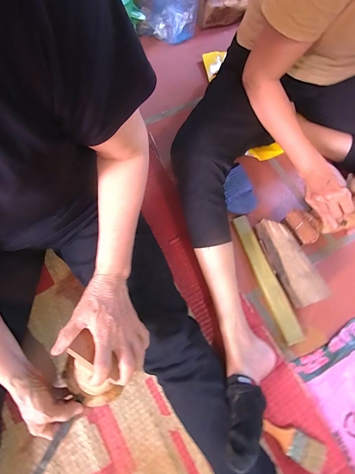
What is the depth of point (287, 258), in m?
0.515
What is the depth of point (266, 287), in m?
0.540
